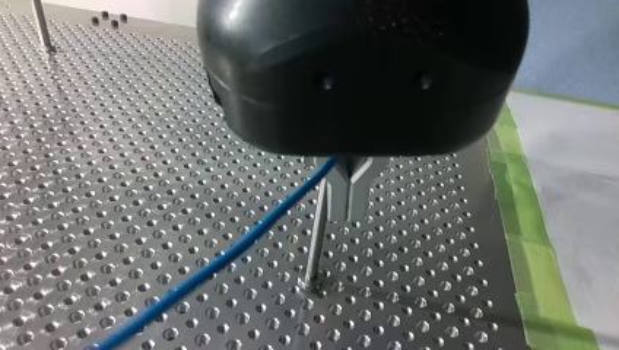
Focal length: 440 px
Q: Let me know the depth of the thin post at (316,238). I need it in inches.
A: 11.4 inches
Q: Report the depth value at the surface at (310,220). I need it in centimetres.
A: 37.3 centimetres
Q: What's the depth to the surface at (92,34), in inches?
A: 24.5 inches
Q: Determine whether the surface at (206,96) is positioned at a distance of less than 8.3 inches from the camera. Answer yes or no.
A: no
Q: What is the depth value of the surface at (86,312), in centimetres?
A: 28.0 centimetres
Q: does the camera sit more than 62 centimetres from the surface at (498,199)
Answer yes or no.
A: no
